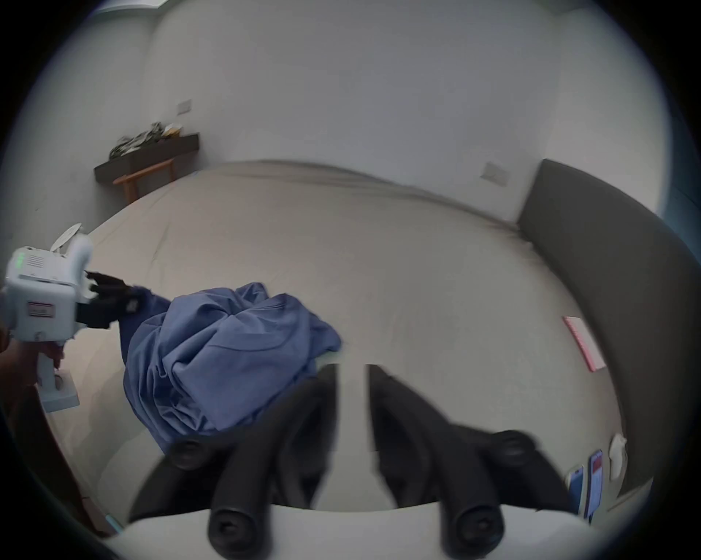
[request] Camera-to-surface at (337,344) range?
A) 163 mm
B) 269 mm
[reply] B) 269 mm
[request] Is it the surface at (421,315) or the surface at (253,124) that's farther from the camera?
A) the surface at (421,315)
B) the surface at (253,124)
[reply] B) the surface at (253,124)
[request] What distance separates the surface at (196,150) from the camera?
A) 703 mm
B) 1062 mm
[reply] B) 1062 mm
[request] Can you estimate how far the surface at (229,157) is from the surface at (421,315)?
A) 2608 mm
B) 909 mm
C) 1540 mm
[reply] C) 1540 mm
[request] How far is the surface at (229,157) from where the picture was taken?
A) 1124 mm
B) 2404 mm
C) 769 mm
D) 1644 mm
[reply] A) 1124 mm
